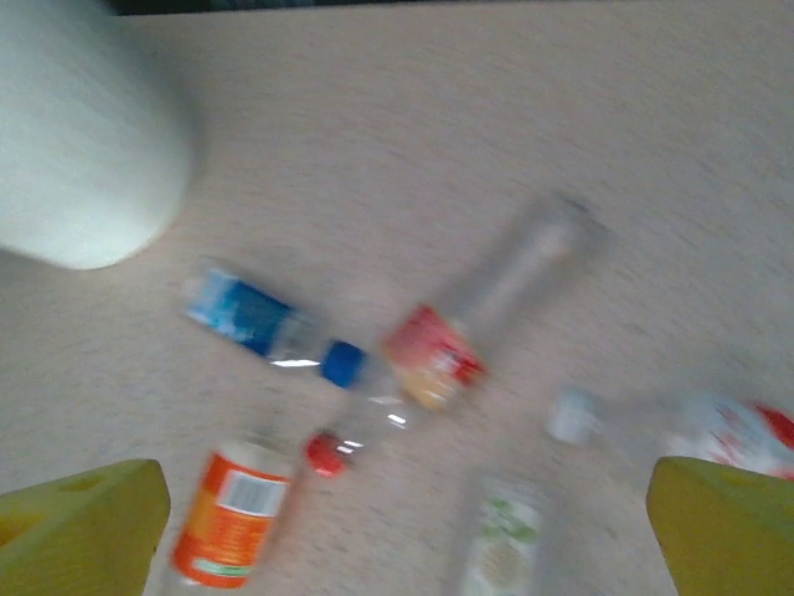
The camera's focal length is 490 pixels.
(1) A person facing the same way as the camera: which side of the orange bottle seen at [230, 522] is the red-labelled bottle seen at [434, 359] on for them, right or left?
(A) left
(B) right
Solution: B
(2) If the orange bottle seen at [230, 522] and the red-labelled bottle seen at [434, 359] got mixed up and traded places, where would the red-labelled bottle seen at [434, 359] sit relative to the orange bottle seen at [230, 522] afterward, right or left?
(A) right
(B) left
Solution: B
(3) Asked which side of the blue-labelled bottle seen at [242, 311] the green-labelled bottle seen at [503, 551] is on, which answer would be a lie, right or left?
(A) left
(B) right
Solution: A
(4) In which direction, rightward or leftward from the camera, would a sideways sweep of the blue-labelled bottle seen at [242, 311] bring it into contact with the green-labelled bottle seen at [503, 551]?
(A) leftward
(B) rightward
Solution: B
